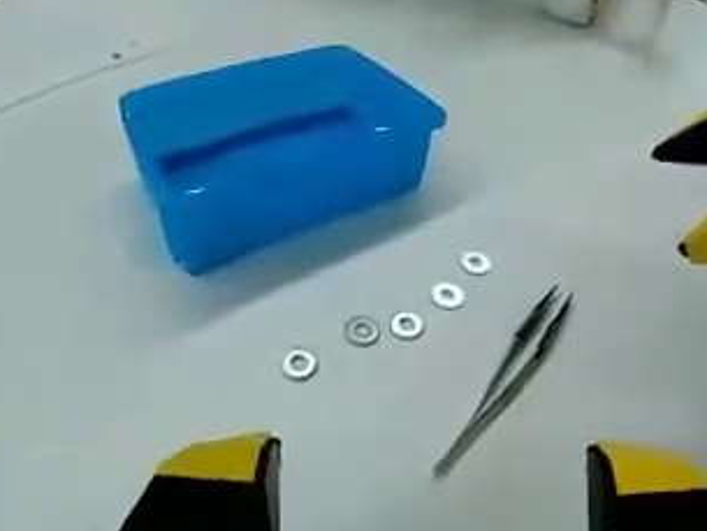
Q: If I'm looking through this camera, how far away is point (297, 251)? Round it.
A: 26 cm
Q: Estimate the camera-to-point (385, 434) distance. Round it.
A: 19 cm
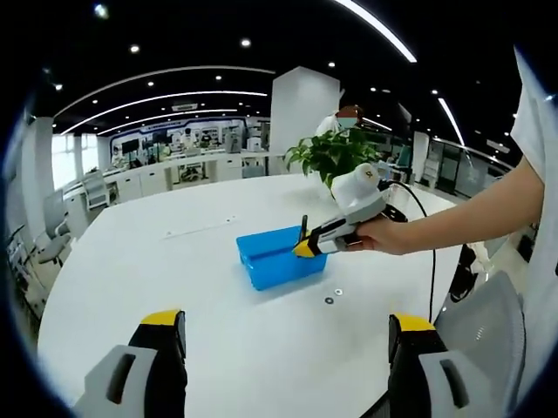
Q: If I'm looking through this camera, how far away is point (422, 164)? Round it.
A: 437 cm
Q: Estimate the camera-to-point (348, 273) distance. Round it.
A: 37 cm
